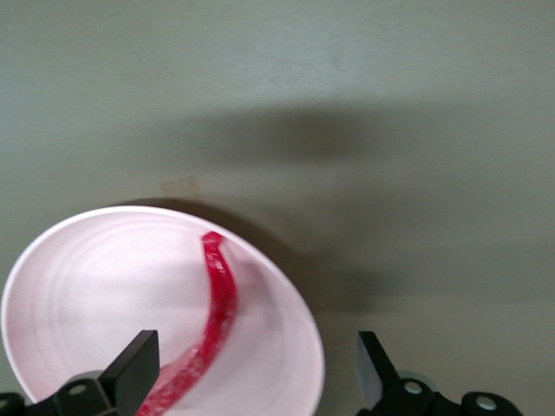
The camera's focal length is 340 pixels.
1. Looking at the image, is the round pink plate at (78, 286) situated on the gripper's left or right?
Left!
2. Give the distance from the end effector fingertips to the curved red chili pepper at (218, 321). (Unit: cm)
Something like 5.3 cm.
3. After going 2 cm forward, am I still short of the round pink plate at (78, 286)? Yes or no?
Yes
